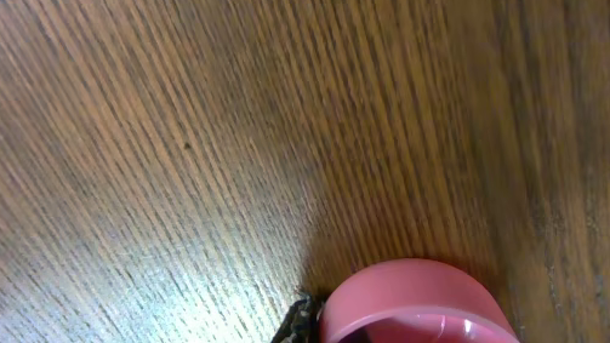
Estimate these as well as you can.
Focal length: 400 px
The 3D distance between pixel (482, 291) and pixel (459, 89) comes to 1.9in.
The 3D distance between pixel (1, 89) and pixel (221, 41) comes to 1.8in.
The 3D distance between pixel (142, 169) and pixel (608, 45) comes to 3.9in.
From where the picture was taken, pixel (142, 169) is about 3.5in away.
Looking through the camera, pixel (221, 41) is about 3.1in away.
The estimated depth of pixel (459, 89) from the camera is 3.1in.
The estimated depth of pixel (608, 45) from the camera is 2.9in.
